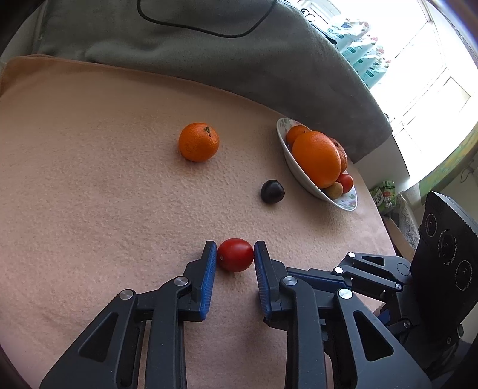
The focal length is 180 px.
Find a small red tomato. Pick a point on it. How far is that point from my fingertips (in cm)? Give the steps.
Where the fingertips would meet: at (235, 246), depth: about 13.1 cm
Small red tomato: at (234, 251), depth: about 11.6 cm
Forward = object depth - fingertip depth = 11.6 - 13.1 = -1.5 cm
Right of the fingertips: about 0.0 cm
Down from the fingertips: about -0.1 cm
Straight-line distance = sqrt(forward^2 + right^2 + down^2) = sqrt((-1.5)^2 + 0.0^2 + (-0.1)^2) = 1.5 cm
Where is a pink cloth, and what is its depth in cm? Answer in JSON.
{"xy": [103, 208], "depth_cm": 9.9}
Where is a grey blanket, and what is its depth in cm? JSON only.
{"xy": [284, 66], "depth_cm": 21.2}
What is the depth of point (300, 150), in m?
0.213
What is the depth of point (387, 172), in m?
0.607
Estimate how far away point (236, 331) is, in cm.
9.8
